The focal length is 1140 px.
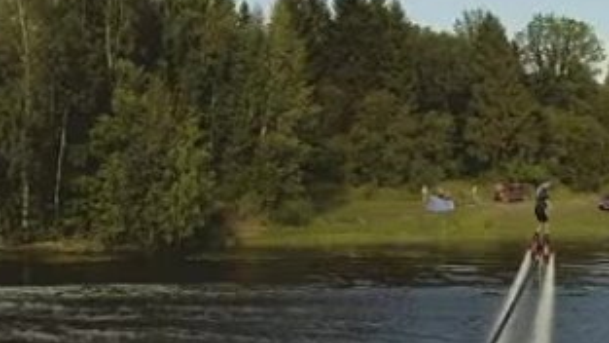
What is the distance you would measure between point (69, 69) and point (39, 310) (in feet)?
113

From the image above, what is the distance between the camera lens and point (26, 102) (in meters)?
76.2

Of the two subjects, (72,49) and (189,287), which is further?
(72,49)

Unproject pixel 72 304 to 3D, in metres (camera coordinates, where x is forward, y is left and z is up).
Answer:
(48.09, 9.43, -5.46)

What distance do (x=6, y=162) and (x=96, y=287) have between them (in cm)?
2595

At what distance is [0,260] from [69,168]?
42.1ft

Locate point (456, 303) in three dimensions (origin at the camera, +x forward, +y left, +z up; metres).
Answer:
(49.68, -6.64, -5.76)

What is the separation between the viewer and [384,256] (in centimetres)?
7136

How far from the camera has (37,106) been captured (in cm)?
7701

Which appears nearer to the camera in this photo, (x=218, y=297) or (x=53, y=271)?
(x=218, y=297)

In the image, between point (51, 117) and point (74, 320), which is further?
point (51, 117)

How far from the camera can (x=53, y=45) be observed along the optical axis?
76.5 metres

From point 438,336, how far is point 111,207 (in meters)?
37.7

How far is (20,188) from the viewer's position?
7873 cm

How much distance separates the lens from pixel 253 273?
6094 centimetres

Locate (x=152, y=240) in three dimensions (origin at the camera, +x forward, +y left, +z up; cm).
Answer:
(7464, 965, -443)

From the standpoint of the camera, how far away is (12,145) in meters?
76.1

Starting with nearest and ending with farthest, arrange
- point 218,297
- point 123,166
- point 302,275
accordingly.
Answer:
point 218,297 → point 302,275 → point 123,166

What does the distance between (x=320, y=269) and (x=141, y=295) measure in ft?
47.3

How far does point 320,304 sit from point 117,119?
104 ft

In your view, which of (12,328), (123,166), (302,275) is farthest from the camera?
(123,166)

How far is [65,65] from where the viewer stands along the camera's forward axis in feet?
254

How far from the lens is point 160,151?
2997 inches
